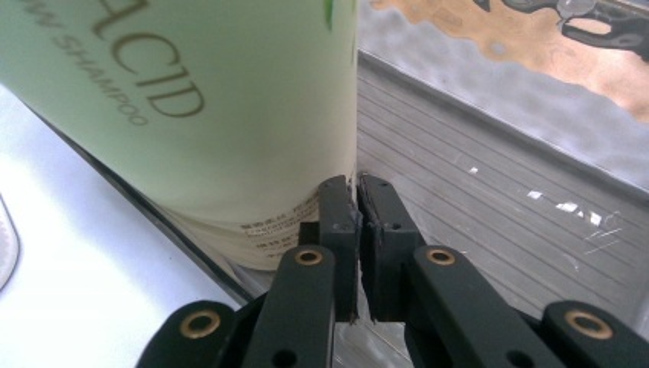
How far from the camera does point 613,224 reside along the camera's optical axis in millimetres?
154

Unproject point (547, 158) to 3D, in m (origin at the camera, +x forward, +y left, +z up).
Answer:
(0.171, -0.116, 0.013)

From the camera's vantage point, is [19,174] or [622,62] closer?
[622,62]

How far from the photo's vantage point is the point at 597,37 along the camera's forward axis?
127 millimetres

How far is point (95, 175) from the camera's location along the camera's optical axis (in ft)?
0.62

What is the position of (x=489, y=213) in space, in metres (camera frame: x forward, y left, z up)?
(0.161, -0.080, -0.015)

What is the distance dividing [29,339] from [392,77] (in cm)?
23.0

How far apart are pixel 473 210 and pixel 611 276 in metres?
0.06

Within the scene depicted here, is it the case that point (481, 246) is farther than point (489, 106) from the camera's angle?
No

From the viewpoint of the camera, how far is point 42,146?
0.20 metres

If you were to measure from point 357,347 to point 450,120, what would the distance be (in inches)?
5.04

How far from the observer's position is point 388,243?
0.08 m

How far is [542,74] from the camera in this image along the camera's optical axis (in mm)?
150

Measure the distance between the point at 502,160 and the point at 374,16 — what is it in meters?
0.11

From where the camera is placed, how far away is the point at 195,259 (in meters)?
0.16

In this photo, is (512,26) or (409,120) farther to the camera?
(409,120)

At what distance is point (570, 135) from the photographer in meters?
0.16
